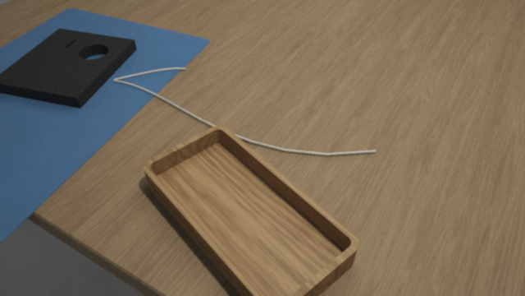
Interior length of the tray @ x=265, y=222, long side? 0.207 m
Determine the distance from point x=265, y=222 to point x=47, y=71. 0.399 m
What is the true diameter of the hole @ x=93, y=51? 0.043 m
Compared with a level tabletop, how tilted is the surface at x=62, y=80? 0°
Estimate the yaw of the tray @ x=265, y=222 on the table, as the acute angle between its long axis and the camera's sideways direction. 50°
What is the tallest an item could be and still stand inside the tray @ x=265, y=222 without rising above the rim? 0.021 m
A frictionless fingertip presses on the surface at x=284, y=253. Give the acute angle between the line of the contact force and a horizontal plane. 90°
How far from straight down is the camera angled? 46°
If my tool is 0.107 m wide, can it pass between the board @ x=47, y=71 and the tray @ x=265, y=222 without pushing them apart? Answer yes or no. yes
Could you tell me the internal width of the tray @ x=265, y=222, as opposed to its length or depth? 0.095 m
